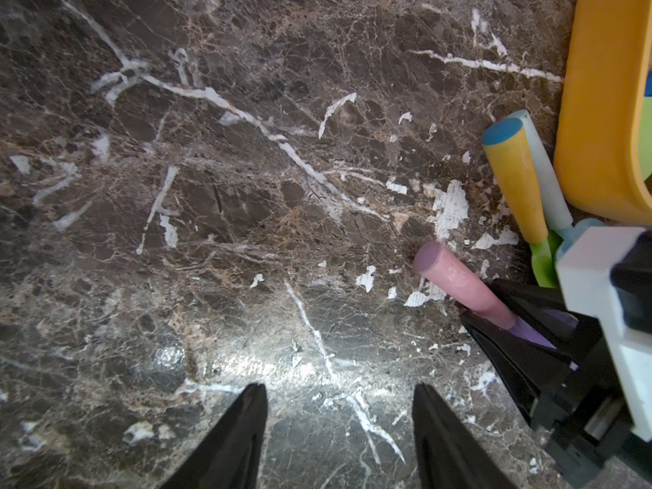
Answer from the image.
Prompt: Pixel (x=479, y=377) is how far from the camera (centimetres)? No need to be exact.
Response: Close to 23 centimetres.

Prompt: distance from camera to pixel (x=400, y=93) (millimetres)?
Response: Pixel (x=400, y=93) sits about 206 millimetres away.

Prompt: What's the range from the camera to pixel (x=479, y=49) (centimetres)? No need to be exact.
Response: Pixel (x=479, y=49) sits about 22 centimetres away.

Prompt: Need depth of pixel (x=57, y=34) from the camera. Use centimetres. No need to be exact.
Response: The depth is 16 centimetres.

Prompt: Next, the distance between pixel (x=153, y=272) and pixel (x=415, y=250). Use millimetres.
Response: Looks like 182 millimetres.

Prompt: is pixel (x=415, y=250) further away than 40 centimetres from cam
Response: No.

